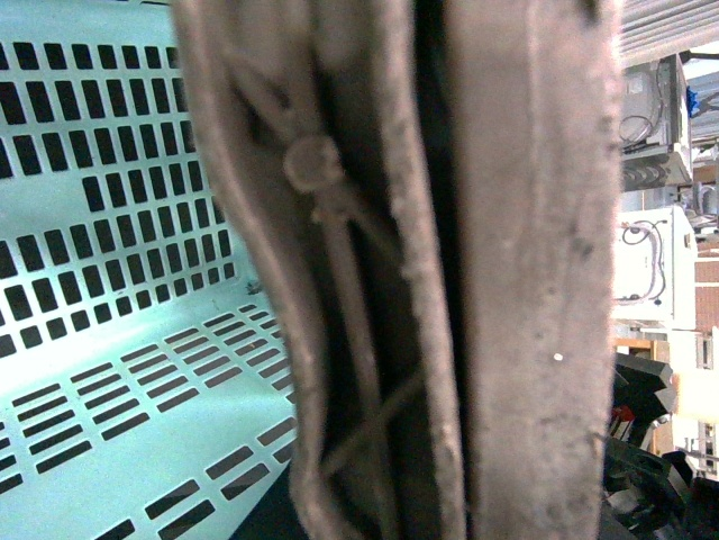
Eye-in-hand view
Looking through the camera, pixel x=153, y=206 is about 11.7 in away.
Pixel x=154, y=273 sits 12.0 in from the camera.
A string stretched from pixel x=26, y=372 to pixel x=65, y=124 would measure 5.7 in.
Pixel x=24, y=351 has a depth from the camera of 10.3 in.
